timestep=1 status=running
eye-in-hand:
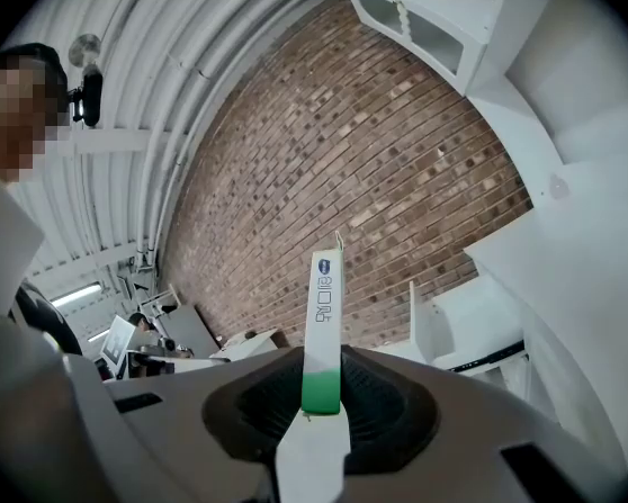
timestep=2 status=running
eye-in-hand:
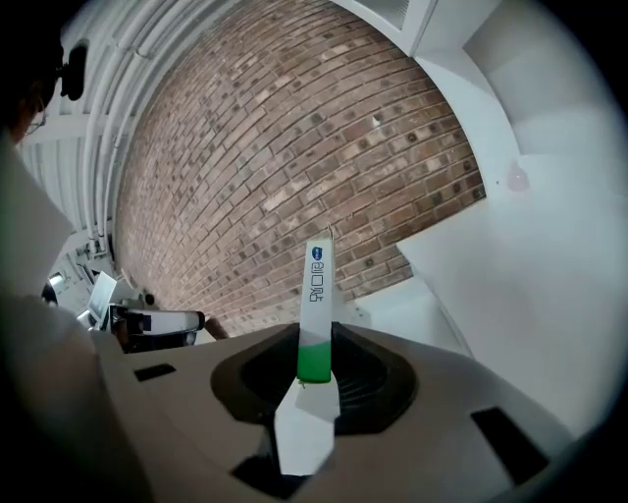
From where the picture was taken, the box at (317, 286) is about 11.2 centimeters away.
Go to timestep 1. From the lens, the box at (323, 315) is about 10.6 centimeters away.
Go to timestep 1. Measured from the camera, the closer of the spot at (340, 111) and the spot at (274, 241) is the spot at (340, 111).
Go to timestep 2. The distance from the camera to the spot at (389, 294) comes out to 45.5 centimeters.
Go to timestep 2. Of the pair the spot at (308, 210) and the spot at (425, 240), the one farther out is the spot at (308, 210).
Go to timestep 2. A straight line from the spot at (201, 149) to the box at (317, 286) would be 90.5 centimeters long.
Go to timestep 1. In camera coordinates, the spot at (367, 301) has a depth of 91.7 centimeters.
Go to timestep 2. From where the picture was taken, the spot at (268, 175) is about 55.3 centimeters away.
